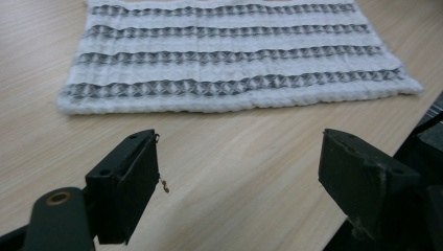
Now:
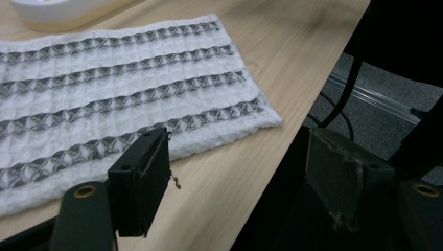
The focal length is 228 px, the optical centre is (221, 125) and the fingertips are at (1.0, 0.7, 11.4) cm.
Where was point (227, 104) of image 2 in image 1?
[370, 69]
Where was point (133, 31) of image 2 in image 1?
[281, 4]
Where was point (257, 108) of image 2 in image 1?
[397, 77]
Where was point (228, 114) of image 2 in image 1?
[371, 77]
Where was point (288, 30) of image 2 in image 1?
[419, 20]
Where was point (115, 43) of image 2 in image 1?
[268, 10]
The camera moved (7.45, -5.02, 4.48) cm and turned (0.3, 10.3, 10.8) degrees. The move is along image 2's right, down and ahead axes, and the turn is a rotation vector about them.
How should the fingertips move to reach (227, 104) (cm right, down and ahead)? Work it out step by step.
In image 1: (370, 69)
Lens distortion: small
Without the rotation = (370, 69) rotated by (-0.3, -10.3, -10.8) degrees = (306, 54)
Shift in x = 306 - 227 = 79 px
Pixels from centre = 306 - 221 = 85 px
Depth = (focal length * move right - pixels from centre * move ahead) / shift = (228 * 7.45 - 85 * 4.48) / 79 = (1698.6 - 380.8) / 79 = 1317.8 / 79 = 16.7 cm
Right of the camera = (x - centre x) * depth / focal length = (227 - 221) * 16.7 / 228 = 0.4 cm
Down from the camera = (y - centre y) * depth / focal length = (104 - 125) * 16.7 / 228 = -1.5 cm
Offset = (right, down, depth) - fingertips = (0.4, -1.5, 16.7) - (1.0, 0.7, 11.4) = (-0.6, -2.2, 5.3) cm
Between the fingers? no
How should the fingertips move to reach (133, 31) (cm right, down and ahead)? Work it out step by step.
In image 1: (281, 4)
Lens distortion: small
Without the rotation = (281, 4) rotated by (-0.3, -10.3, -10.8) degrees = (216, 3)
Shift in x = 216 - 133 = 83 px
Pixels from centre = 216 - 221 = -5 px
Depth = (focal length * move right - pixels from centre * move ahead) / shift = (228 * 7.45 - (-5) * 4.48) / 83 = (1698.6 - (-22.4)) / 83 = 1721 / 83 = 20.7 cm
Right of the camera = (x - centre x) * depth / focal length = (133 - 221) * 20.7 / 228 = -8.0 cm
Down from the camera = (y - centre y) * depth / focal length = (31 - 125) * 20.7 / 228 = -8.5 cm
Offset = (right, down, depth) - fingertips = (-8.0, -8.5, 20.7) - (1.0, 0.7, 11.4) = (-9.0, -9.2, 9.3) cm
Between the fingers? no
